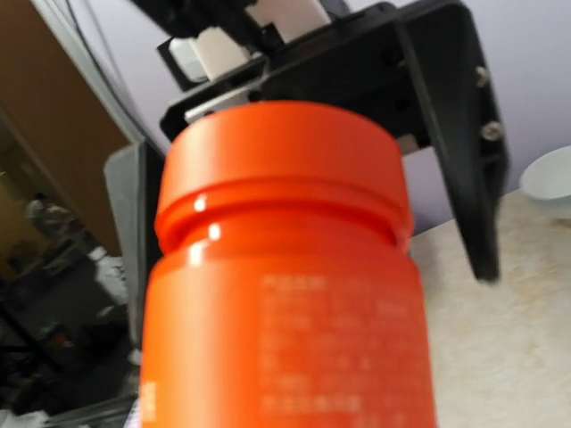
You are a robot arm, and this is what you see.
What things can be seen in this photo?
There is an orange bottle or jar, black gripper fingers, part of a white dish, a light mottled tabletop, a pale wall and a dark, cluttered background on the left.
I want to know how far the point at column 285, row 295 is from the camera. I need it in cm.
5.9
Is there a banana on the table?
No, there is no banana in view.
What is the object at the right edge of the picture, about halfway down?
It looks like a white bowl or dish, partly cut off by the edge.
